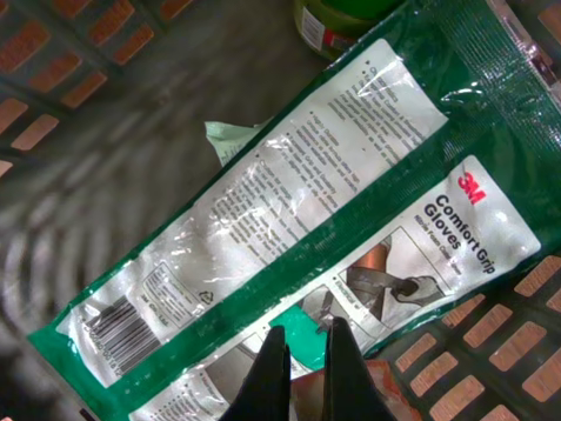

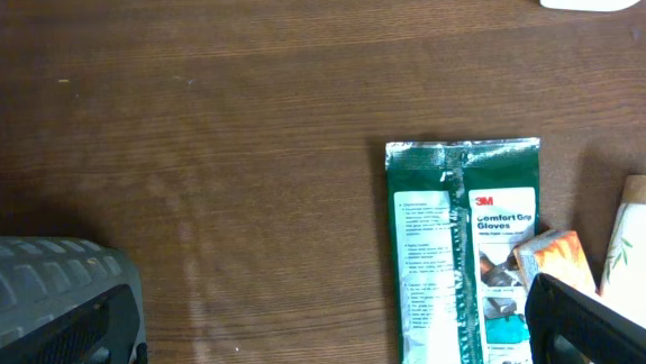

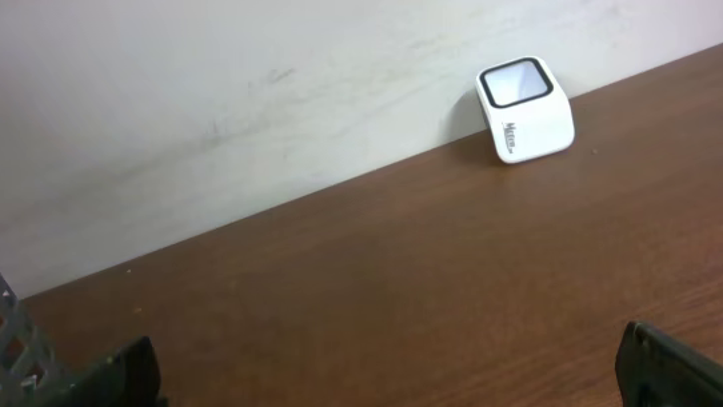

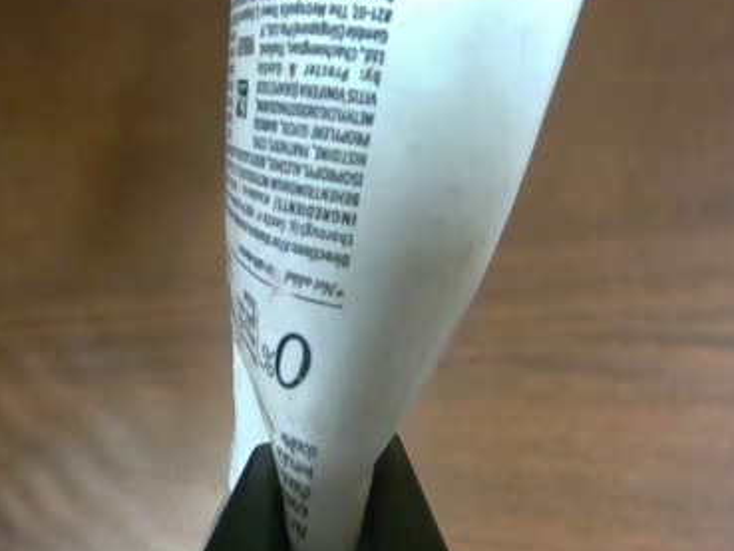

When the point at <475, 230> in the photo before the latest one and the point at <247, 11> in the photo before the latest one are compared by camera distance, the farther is the point at <247, 11> in the photo before the latest one.
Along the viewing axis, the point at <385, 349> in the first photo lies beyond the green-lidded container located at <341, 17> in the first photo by 39 mm.
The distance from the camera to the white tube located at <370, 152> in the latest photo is 62 mm.
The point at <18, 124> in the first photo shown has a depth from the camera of 198 mm.
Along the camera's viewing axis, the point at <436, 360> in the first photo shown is 191 mm out.
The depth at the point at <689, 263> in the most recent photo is 181 mm.
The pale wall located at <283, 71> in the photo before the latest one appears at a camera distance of 575 mm.
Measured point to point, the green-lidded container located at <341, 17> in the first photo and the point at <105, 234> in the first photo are 182 mm apart.
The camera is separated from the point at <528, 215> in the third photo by 418 mm.
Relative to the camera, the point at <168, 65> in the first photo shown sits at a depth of 234 mm.
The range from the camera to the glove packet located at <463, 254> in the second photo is 325 mm.
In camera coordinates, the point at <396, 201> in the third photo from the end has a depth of 328 mm.
